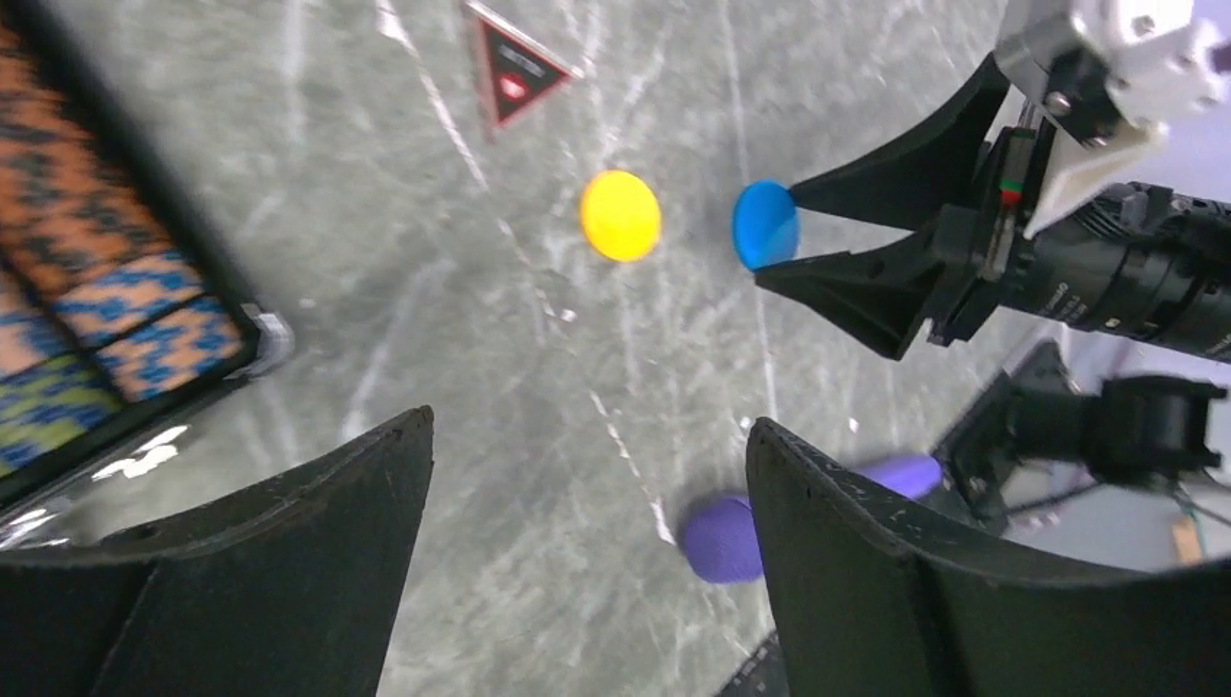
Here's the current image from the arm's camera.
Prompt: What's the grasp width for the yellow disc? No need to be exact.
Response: Around 5 cm.

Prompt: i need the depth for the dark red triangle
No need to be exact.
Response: Around 32 cm.

